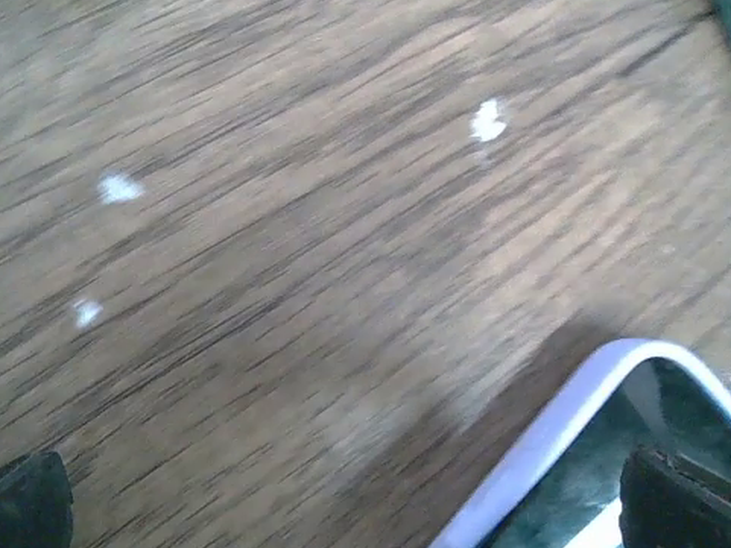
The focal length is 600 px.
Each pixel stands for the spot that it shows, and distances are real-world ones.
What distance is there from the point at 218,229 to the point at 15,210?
0.035m

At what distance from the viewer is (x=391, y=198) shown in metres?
0.122

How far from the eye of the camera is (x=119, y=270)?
0.343 ft

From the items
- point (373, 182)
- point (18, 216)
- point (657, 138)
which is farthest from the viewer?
point (657, 138)

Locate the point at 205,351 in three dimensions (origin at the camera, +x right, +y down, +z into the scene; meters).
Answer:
(-0.029, 0.014, 0.108)

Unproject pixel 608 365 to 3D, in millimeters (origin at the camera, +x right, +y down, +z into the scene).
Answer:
(49, 18, 121)

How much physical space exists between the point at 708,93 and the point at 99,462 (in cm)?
16.0

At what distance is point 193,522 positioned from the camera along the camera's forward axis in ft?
0.342

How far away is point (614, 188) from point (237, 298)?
0.089 meters

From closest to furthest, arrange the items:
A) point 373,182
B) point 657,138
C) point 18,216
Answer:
point 18,216 < point 373,182 < point 657,138

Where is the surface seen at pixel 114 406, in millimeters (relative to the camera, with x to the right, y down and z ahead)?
(-44, 23, 102)

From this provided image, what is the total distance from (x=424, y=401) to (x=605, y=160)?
0.070m

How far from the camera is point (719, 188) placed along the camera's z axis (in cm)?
14.7

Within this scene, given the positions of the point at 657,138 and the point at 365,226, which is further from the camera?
the point at 657,138

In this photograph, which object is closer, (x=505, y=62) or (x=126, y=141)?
(x=126, y=141)

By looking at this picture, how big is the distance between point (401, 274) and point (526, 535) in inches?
2.13

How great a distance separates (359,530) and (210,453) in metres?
0.032

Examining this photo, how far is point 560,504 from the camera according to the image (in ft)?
0.372

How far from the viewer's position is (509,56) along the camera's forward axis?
13.3 centimetres

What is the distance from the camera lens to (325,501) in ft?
0.366

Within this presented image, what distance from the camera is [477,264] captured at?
126 mm

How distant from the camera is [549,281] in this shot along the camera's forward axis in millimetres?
130

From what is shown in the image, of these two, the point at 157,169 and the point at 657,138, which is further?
the point at 657,138
